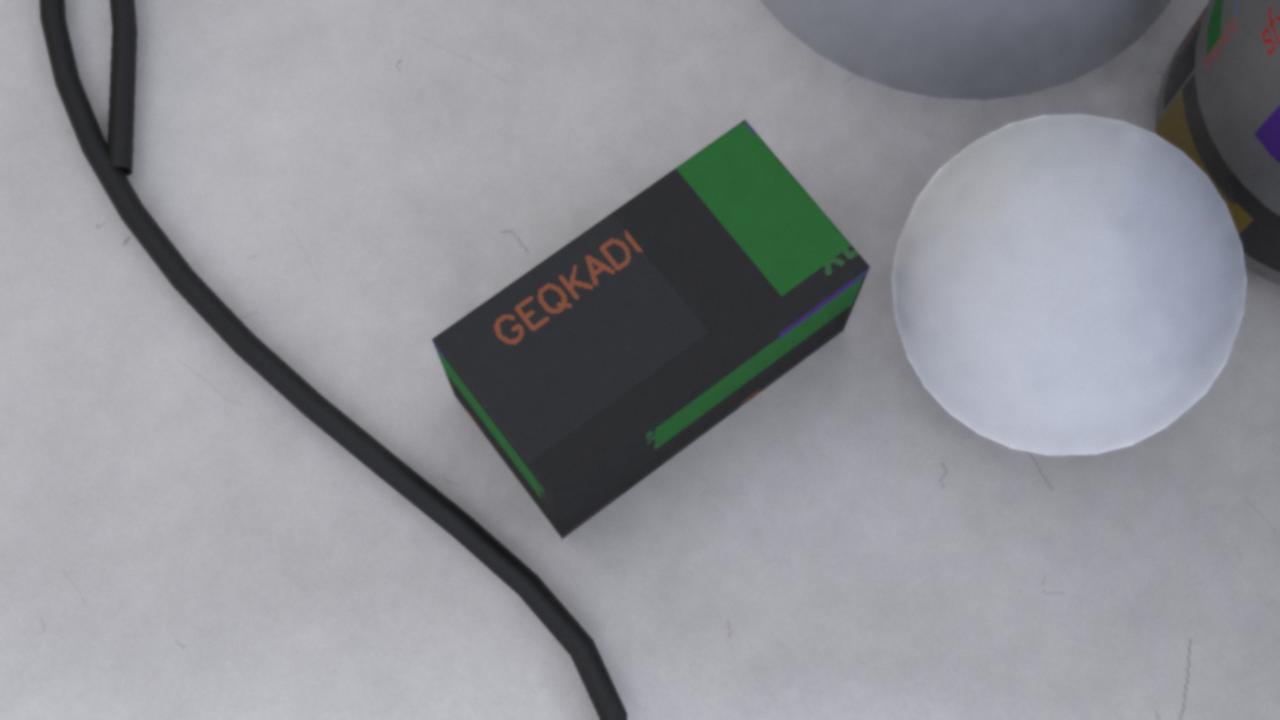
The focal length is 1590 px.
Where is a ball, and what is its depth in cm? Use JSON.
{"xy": [1069, 285], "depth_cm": 28.0}
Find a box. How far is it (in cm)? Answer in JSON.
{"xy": [652, 326], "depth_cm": 30.1}
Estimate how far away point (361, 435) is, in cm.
33.2
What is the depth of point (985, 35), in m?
0.332
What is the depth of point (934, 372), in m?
0.302
